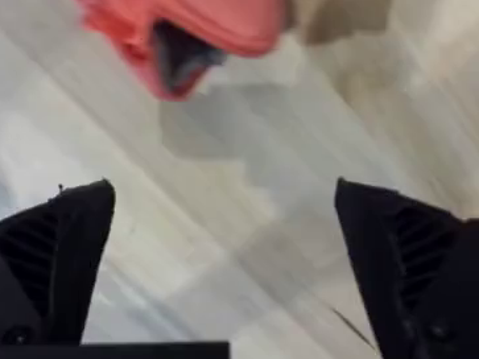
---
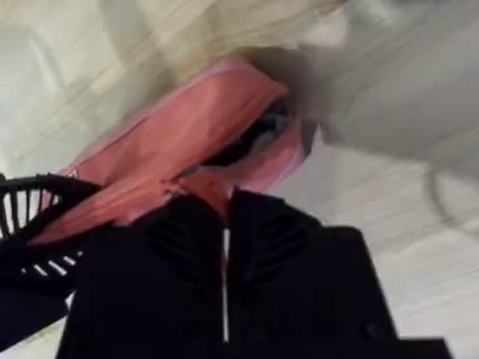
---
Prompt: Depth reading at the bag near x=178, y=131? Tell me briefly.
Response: The depth is 9.9 inches.

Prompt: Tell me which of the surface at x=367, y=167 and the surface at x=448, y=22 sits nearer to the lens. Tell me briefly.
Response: The surface at x=448, y=22 is the nearer one.

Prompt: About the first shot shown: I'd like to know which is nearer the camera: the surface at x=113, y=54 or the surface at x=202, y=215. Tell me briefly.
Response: That would be the surface at x=113, y=54.

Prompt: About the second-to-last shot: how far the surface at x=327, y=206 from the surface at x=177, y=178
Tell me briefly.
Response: roughly 4.2 inches

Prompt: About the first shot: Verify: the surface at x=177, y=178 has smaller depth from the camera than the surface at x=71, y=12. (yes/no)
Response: No.

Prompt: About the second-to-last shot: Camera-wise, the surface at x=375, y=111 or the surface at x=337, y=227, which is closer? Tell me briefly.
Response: The closer one is the surface at x=375, y=111.

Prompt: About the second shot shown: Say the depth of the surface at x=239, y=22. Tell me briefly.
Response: It's roughly 10.9 inches from the lens.

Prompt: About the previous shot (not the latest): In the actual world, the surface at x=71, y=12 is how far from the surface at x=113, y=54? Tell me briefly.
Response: Estimated: 1.3 inches.

